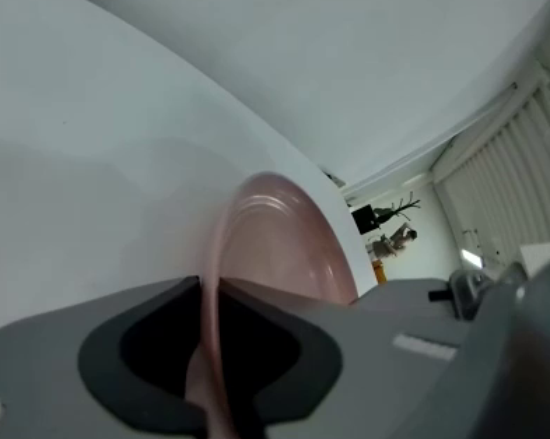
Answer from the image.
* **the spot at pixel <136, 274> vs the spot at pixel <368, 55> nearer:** The spot at pixel <136, 274>.
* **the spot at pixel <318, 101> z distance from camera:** 519 mm.
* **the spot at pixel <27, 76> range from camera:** 47 mm.
